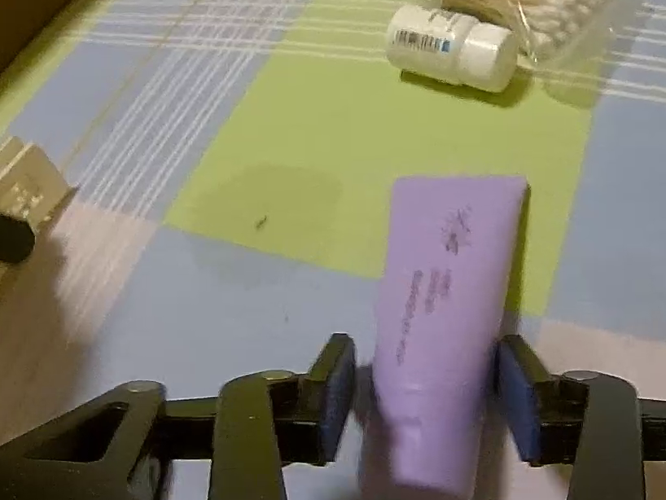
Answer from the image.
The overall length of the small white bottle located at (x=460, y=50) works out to 5.1 centimetres.
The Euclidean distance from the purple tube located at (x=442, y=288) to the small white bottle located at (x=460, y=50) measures 10.8 centimetres.
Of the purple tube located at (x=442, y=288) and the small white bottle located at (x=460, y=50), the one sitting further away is the small white bottle.
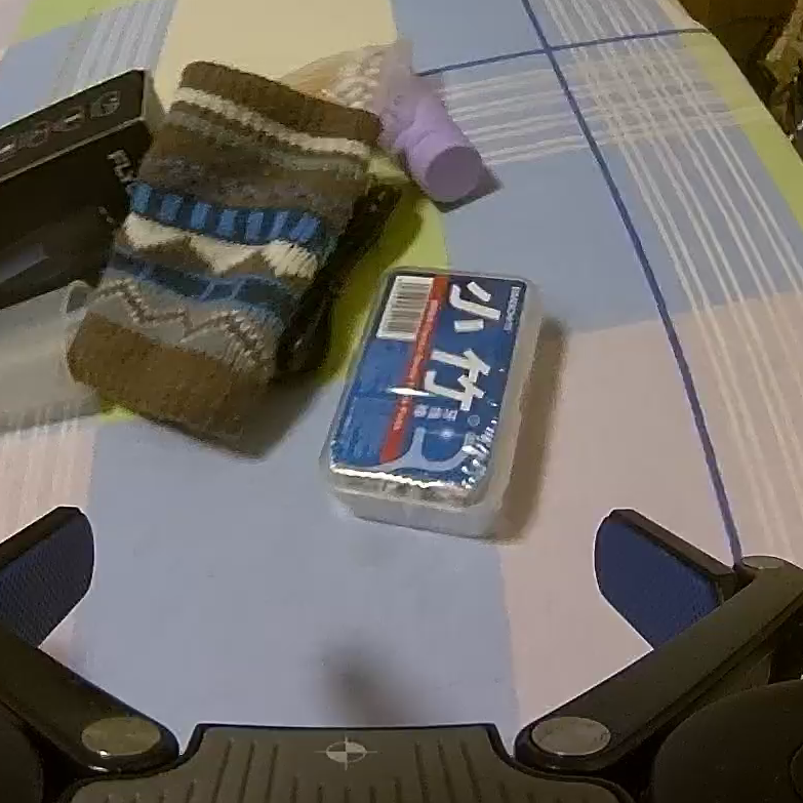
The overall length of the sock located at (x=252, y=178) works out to 13.8 centimetres.
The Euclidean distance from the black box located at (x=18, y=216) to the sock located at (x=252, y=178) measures 9.9 centimetres.
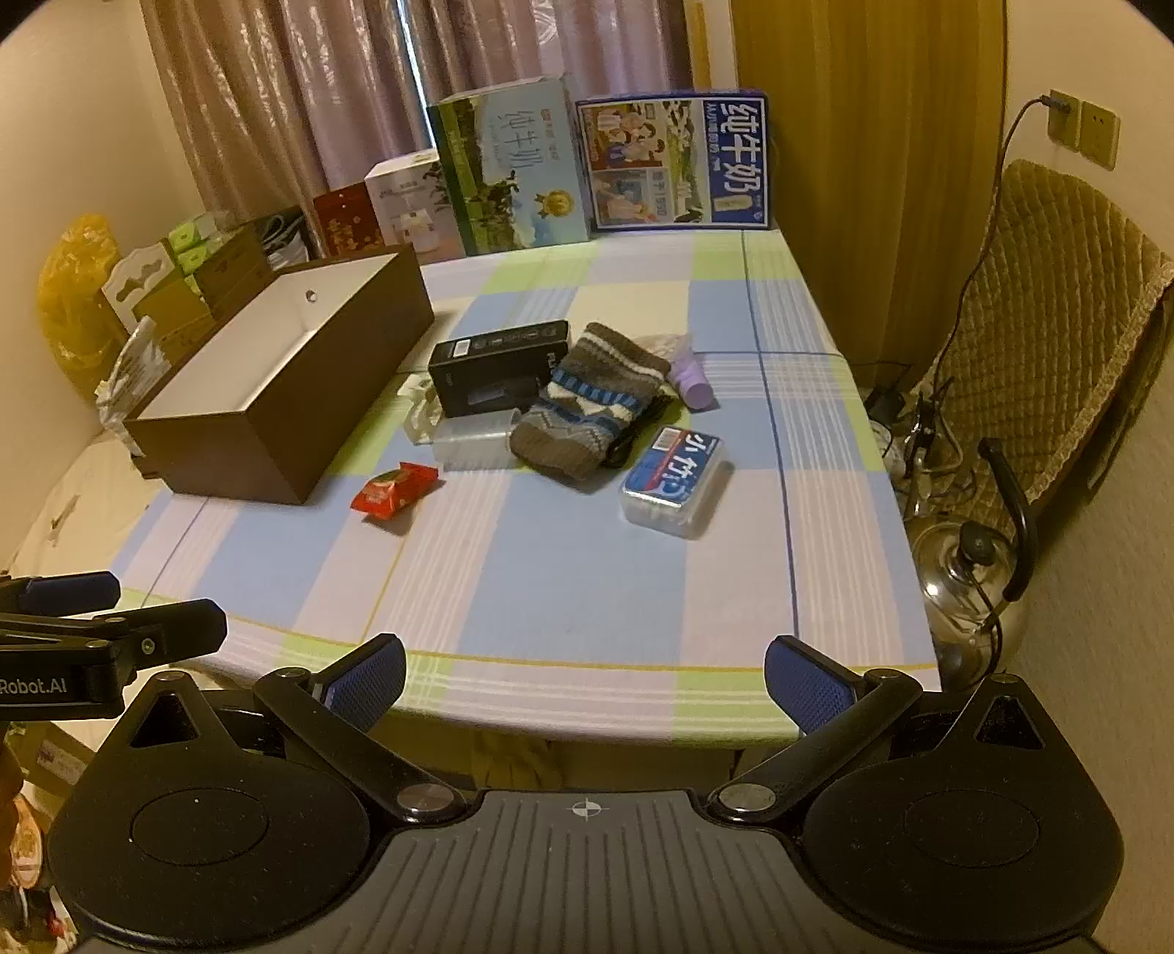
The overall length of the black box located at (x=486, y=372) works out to 11.6 centimetres.
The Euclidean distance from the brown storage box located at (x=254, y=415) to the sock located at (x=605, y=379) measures 30.8 centimetres.
